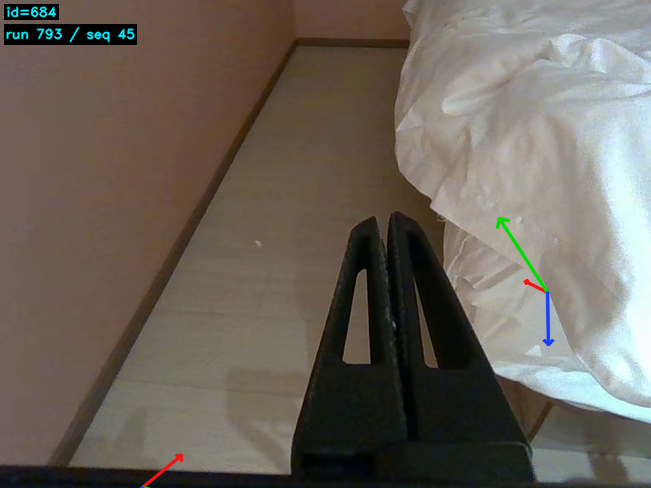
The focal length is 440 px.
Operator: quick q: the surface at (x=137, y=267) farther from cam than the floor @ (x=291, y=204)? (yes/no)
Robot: No.
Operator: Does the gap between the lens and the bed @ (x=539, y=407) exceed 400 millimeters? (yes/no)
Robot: Yes.
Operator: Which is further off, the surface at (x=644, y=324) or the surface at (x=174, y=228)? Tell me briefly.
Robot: It would be the surface at (x=174, y=228).
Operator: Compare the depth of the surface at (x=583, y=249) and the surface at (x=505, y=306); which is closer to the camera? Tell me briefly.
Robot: The surface at (x=583, y=249) is nearer.
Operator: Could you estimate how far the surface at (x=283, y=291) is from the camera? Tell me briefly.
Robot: 1115 millimeters.
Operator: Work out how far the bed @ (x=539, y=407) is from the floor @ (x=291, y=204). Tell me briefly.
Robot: Looks like 881 millimeters.
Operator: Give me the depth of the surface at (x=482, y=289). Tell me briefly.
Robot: 463 millimeters, roughly.
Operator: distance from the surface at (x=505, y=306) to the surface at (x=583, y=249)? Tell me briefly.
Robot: It's about 134 millimeters.
